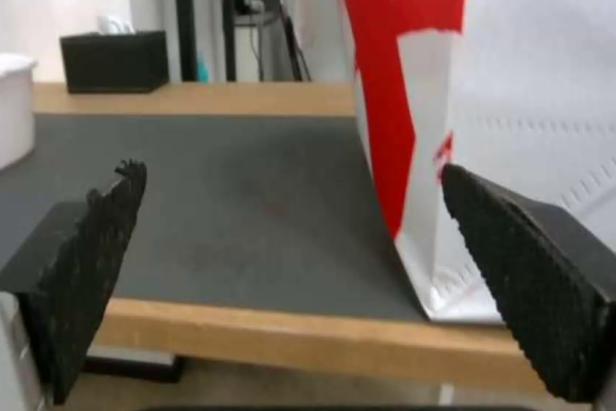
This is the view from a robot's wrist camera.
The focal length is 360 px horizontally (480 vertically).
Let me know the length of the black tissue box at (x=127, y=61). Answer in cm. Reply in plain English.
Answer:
Along its longest axis, the black tissue box at (x=127, y=61) measures 22.6 cm.
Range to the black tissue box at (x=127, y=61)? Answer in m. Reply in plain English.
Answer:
In camera coordinates, the black tissue box at (x=127, y=61) has a depth of 0.789 m.
